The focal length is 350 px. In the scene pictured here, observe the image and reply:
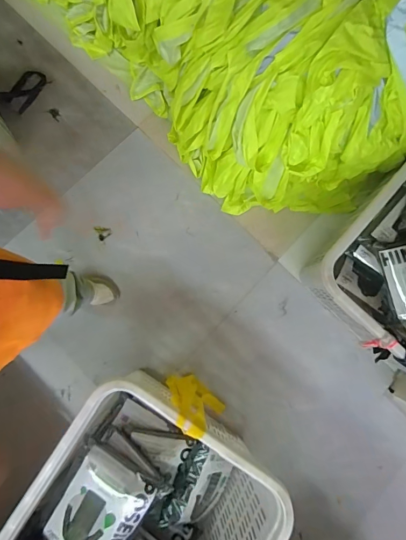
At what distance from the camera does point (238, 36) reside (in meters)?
0.918

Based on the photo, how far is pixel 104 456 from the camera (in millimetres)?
1023

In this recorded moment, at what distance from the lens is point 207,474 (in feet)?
3.786

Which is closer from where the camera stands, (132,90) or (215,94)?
(215,94)

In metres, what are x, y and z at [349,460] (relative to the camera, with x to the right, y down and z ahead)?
(0.505, 0.638, 1.343)

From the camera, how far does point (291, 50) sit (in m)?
0.890

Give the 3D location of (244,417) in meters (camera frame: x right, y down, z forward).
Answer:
(0.144, 0.500, 1.332)

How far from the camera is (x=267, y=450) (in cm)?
131.8

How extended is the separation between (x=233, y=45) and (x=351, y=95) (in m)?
0.374

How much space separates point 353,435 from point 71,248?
1.224 meters

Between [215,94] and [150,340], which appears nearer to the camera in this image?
[215,94]

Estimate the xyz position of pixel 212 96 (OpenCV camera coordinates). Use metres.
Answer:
(0.028, -0.586, 1.072)

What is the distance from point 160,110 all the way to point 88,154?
1.127 feet

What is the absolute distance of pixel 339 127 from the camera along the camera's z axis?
965mm

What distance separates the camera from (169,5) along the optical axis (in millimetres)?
985

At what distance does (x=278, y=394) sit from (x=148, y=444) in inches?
19.27

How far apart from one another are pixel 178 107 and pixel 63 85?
55.3 centimetres

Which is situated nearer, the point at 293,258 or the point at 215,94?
the point at 215,94

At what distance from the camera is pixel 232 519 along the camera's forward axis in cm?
116.6

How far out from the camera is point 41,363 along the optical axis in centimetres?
130.0

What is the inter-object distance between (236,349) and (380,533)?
0.749 metres
